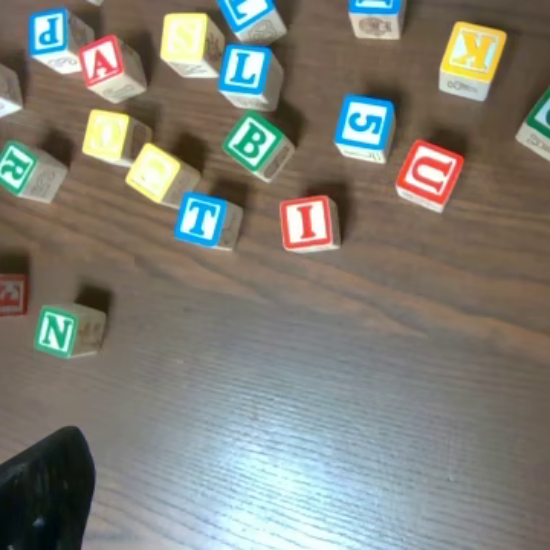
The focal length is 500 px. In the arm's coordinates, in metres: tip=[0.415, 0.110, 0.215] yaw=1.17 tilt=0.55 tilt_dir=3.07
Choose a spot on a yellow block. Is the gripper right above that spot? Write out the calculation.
Yellow block: at (474, 51)
Spot straight below the gripper: (393, 359)
Offset right in the image ≈ 0.048 m
Offset up in the image ≈ 0.176 m
Image right, in the arm's axes = (cos(yaw), sin(yaw)) = (cos(1.17), sin(1.17)) = (0.390, 0.921)
Image up, in the arm's axes = (-sin(yaw), cos(yaw)) = (-0.921, 0.390)
Move = offset right * image right + offset up * image up = 0.048 * (0.390, 0.921) + 0.176 * (-0.921, 0.390) = (-0.143, 0.113) m
New position = tip + move = (0.415, 0.110) + (-0.143, 0.113) = (0.272, 0.223) m
Distance to move = sqrt((-0.143)^2 + 0.113^2) = 0.182 m
Lined up (within 0.02 m)? 0.182 >= 0.02, so no
